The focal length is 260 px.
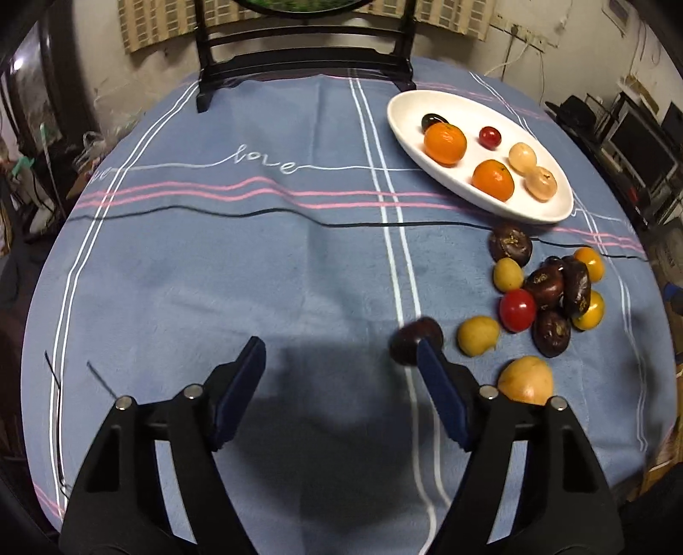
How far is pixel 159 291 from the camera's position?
6.29 inches

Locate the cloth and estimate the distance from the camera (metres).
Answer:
(192, 278), 0.168 metres

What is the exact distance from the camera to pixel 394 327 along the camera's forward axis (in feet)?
0.55

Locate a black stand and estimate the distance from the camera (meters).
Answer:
(299, 64), 0.343 meters

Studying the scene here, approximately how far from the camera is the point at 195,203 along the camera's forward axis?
201mm

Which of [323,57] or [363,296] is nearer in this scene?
[363,296]

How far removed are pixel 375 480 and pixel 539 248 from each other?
0.25 metres

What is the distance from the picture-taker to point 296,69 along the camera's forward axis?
366 millimetres

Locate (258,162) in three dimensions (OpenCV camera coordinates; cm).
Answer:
(-8.0, -10.4, 22.7)

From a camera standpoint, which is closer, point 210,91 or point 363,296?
point 363,296

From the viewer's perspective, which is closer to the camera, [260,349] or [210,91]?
[260,349]

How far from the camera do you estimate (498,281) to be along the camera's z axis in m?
0.18

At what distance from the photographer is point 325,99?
317 mm

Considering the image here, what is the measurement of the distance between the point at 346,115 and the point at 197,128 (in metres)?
0.20

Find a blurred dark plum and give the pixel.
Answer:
(412, 340)

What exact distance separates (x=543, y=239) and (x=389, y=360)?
0.21 m

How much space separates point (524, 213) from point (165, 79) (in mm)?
1358

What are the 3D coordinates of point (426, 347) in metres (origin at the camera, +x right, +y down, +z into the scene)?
(0.037, 0.033, 0.107)

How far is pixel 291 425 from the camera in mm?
130

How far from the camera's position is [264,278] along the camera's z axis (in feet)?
0.57

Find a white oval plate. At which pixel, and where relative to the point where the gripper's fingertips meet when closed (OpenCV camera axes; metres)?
[406, 112], offset (0.082, -0.234, 0.149)
